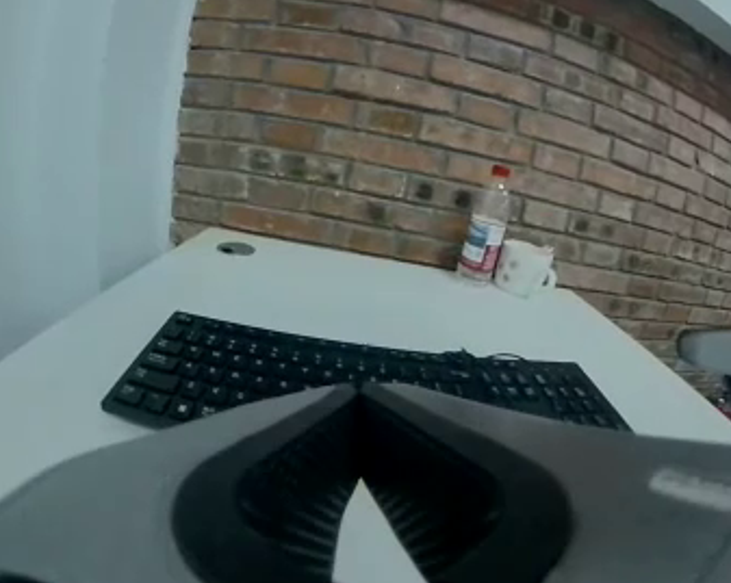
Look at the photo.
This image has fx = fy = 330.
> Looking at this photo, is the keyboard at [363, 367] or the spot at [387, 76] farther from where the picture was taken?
the spot at [387, 76]
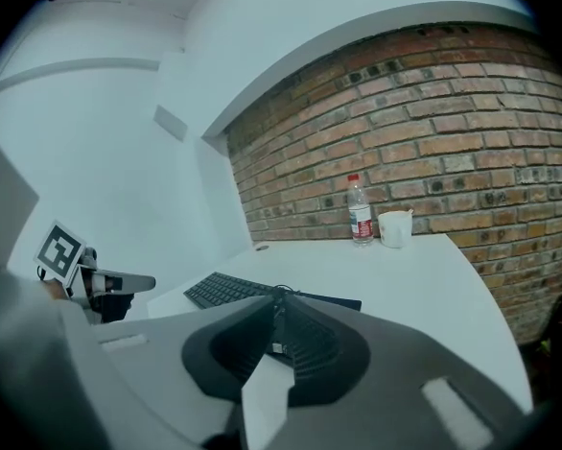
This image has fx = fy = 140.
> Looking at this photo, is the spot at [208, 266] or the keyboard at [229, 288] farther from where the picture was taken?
the spot at [208, 266]
